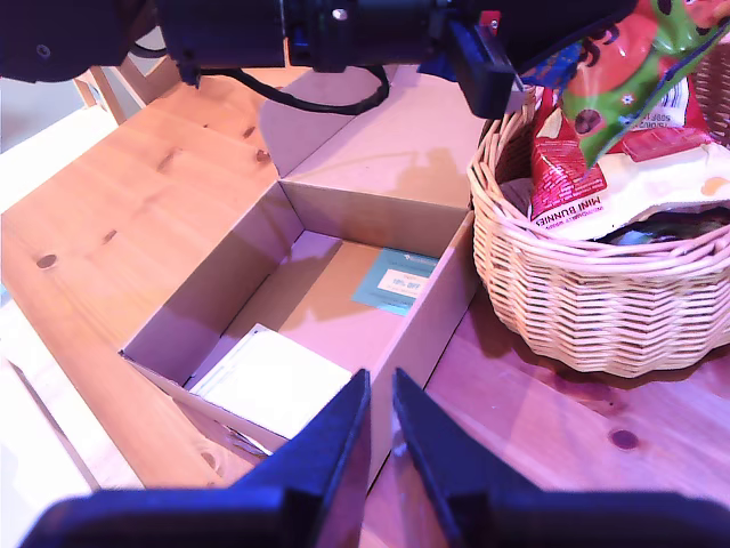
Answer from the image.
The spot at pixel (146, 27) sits 22.5 cm from the camera.
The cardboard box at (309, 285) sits 46.2 cm from the camera.
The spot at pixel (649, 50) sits 23.4 cm from the camera.
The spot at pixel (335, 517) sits 8.3 cm from the camera.
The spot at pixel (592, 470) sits 29.7 cm from the camera.
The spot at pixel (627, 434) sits 30.4 cm from the camera.
